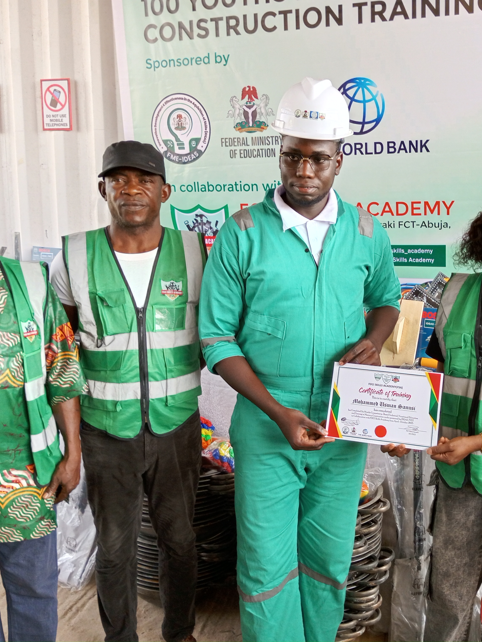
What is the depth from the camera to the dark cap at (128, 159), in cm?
197.8
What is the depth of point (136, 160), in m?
1.92
